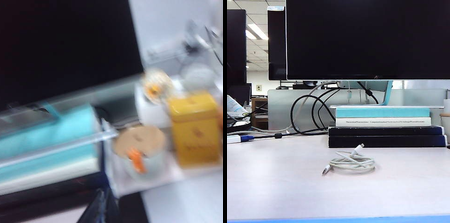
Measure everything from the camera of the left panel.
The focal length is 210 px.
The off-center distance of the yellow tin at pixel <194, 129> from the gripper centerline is 12.9 cm to the right.
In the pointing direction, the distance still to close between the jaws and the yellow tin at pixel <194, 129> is 25.5 cm.
